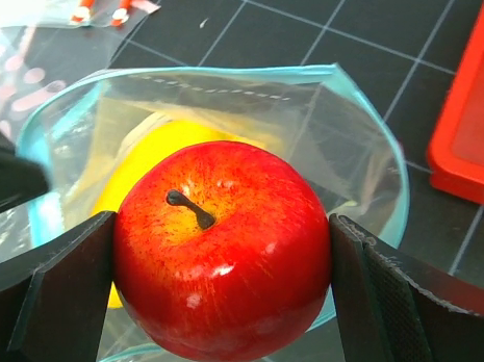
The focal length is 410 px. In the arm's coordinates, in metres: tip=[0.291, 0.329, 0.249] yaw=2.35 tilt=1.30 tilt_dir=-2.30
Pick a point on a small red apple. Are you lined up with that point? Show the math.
Small red apple: pixel (222, 231)
Spot straight below the gripper: (221, 227)
Offset right in the image ≈ 0.006 m
Offset up in the image ≈ -0.009 m
Image right, in the arm's axes = (cos(yaw), sin(yaw)) = (cos(2.35), sin(2.35)) = (-0.703, 0.711)
Image up, in the arm's axes = (-sin(yaw), cos(yaw)) = (-0.711, -0.703)
Move = offset right × image right + offset up × image up = 0.006 × (-0.703, 0.711) + (-0.009) × (-0.711, -0.703) = (0.002, 0.011) m
New position = tip + move = (0.291, 0.329) + (0.002, 0.011) = (0.293, 0.340) m
Length of the move = √(0.002² + 0.011²) = 0.011 m
Lined up (within 0.02 m)? 0.011 < 0.02, so yes
